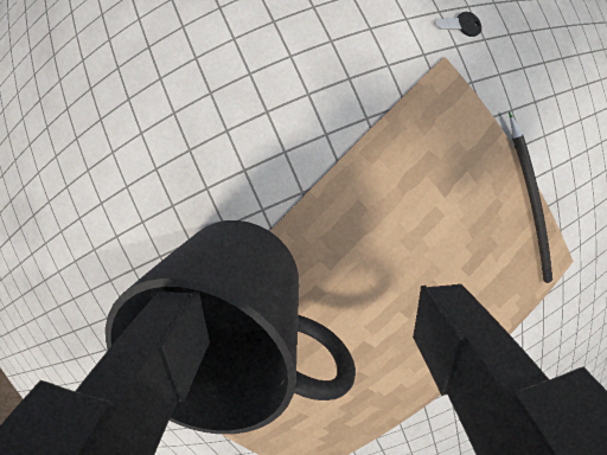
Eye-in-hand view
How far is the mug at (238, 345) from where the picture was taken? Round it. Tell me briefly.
Approximately 7 inches.
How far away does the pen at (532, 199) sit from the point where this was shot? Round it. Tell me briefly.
Close to 7 inches.
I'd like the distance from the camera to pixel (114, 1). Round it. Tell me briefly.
Approximately 6 inches.
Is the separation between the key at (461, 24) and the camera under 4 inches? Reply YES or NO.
NO
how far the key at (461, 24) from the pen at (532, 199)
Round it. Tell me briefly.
Just about 5 inches.
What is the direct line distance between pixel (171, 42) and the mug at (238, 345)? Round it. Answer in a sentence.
They're about 8 inches apart.
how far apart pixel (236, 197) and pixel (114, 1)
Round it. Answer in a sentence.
That's roughly 7 inches.
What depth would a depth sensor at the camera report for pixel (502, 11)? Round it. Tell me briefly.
About 6 inches.
